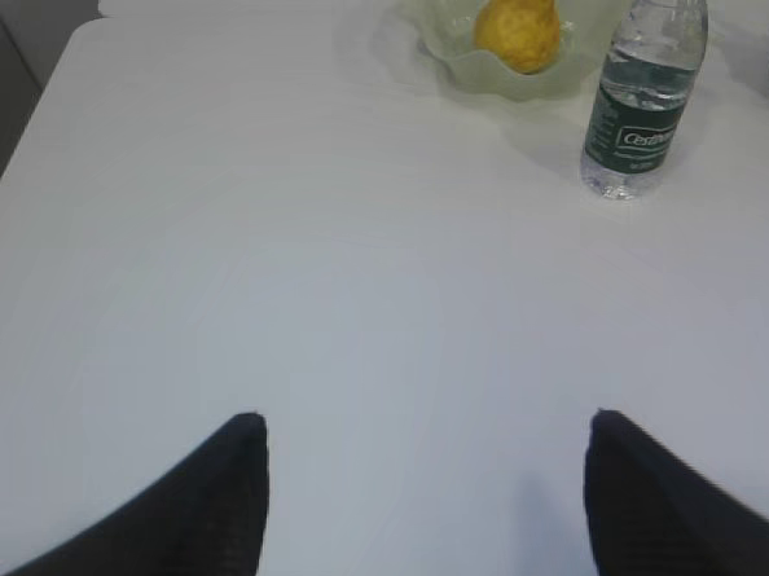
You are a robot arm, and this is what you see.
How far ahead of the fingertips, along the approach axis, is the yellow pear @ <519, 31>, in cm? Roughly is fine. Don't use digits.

Forty-two centimetres.

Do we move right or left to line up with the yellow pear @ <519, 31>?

Right.

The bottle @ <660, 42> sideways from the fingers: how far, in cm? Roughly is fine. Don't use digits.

Right: thirteen centimetres.

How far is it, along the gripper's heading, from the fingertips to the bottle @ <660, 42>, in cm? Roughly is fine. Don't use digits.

Twenty-eight centimetres.

